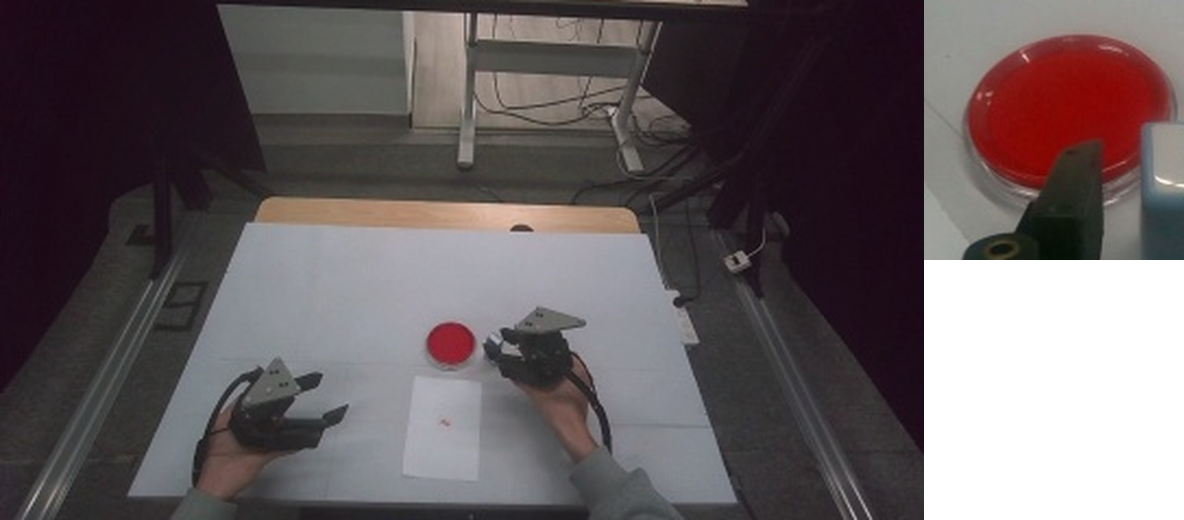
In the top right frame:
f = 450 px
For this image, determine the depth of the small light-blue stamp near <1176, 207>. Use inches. Estimated at 3.3in.
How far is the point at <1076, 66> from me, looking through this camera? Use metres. It's roughly 0.184m from the lens.
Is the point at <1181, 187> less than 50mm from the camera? No
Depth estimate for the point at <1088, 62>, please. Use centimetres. The point at <1088, 62> sits about 18.4cm away.
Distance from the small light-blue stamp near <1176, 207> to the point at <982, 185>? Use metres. It comes to 0.100m.
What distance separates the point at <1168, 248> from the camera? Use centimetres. The depth is 9.1cm.
